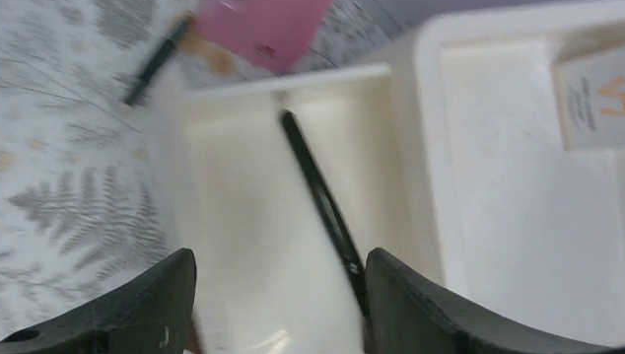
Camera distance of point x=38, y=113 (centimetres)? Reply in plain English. Approximately 35.7 centimeters.
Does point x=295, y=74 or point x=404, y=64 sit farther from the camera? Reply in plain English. point x=295, y=74
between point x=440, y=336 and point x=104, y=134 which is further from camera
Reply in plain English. I'd go with point x=104, y=134.
